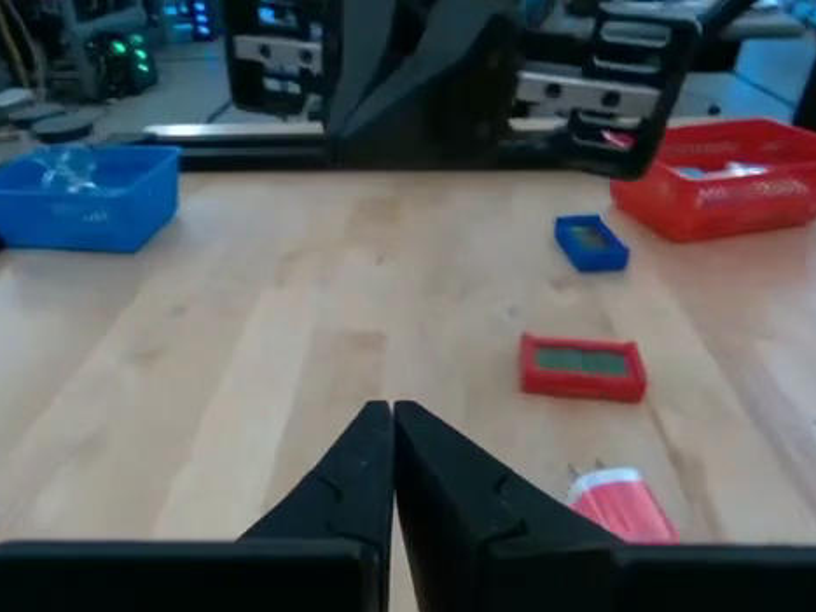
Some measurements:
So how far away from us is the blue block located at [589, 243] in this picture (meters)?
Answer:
0.41 m.
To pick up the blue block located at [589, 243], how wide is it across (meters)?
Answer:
0.05 m.
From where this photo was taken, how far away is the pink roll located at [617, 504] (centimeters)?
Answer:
21 cm.
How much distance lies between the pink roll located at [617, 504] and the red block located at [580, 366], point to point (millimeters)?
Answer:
103 mm.
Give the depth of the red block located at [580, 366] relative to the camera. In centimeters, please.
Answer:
30 cm.
